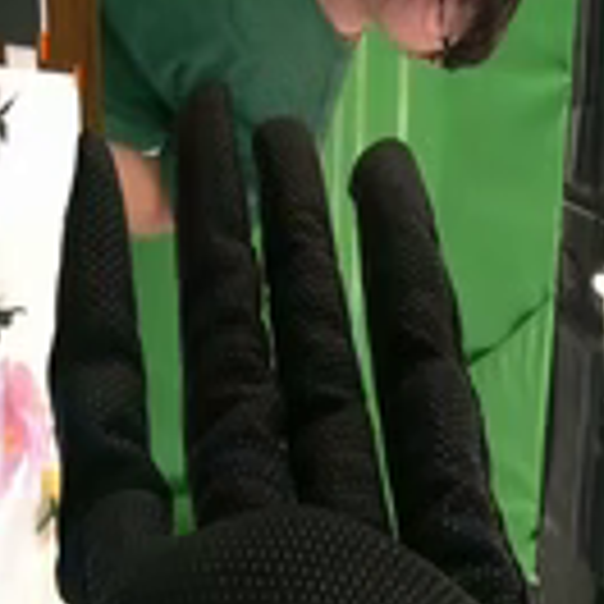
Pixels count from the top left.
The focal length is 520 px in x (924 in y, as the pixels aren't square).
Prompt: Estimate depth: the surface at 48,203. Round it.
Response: 36 centimeters or so.

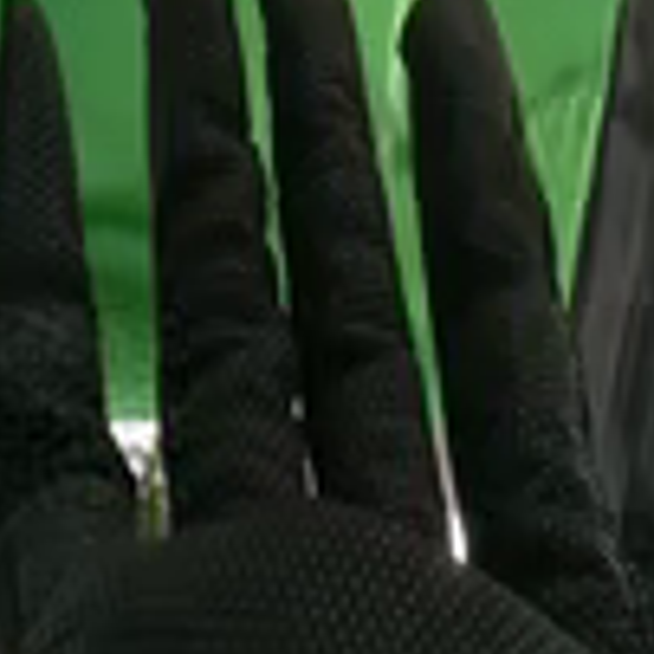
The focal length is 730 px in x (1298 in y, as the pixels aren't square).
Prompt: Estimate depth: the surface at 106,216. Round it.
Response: 136 centimeters or so.

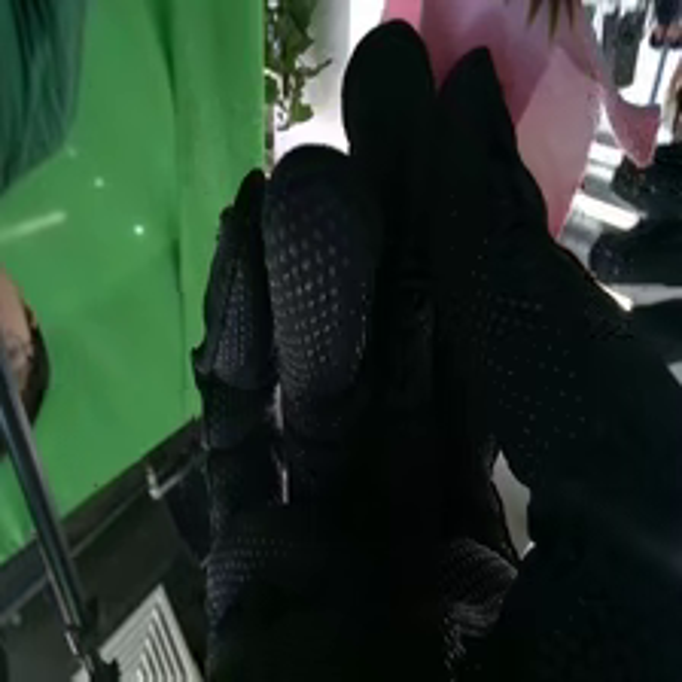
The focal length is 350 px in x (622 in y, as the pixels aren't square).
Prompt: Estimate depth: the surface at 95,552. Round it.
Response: 201 centimeters or so.

